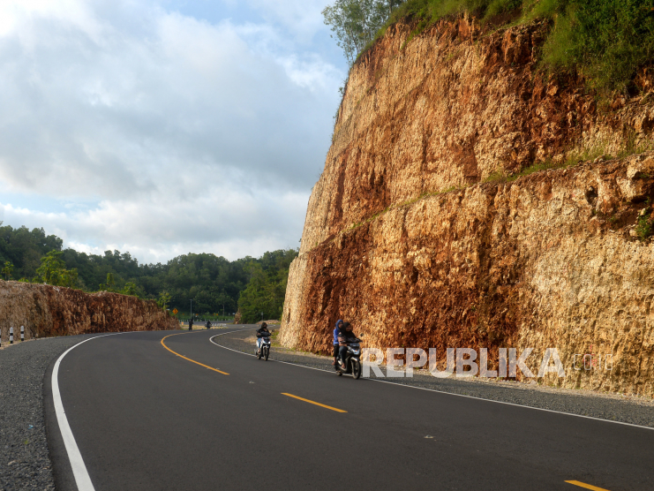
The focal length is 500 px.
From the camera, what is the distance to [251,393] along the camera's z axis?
1089 cm

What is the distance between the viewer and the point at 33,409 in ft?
28.3

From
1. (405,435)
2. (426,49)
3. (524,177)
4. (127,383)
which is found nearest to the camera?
(405,435)

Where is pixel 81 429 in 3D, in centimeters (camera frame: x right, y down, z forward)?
(-363, 272, 724)

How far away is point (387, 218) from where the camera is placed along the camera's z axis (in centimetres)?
2411

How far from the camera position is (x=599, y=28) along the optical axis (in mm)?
17283

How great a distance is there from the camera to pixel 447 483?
16.6 feet

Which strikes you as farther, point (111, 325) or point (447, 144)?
point (111, 325)

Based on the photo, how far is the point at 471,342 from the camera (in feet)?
56.5

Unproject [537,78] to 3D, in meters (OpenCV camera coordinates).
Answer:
(8.19, -6.52, 19.56)

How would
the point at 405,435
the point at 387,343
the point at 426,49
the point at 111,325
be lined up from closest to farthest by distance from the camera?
the point at 405,435 → the point at 387,343 → the point at 426,49 → the point at 111,325

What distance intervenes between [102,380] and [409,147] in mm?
19028

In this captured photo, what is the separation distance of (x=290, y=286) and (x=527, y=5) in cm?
2338

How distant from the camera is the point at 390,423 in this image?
7969 mm

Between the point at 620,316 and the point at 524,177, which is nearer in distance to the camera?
the point at 620,316

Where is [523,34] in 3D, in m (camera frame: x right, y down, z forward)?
(8.05, -8.62, 20.53)

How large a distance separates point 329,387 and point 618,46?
14479 millimetres

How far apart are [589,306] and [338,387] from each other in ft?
24.4

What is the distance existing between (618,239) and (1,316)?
35.8 meters

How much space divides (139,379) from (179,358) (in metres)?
6.96

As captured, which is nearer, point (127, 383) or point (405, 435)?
point (405, 435)

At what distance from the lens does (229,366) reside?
662 inches

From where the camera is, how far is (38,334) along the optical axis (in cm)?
3715
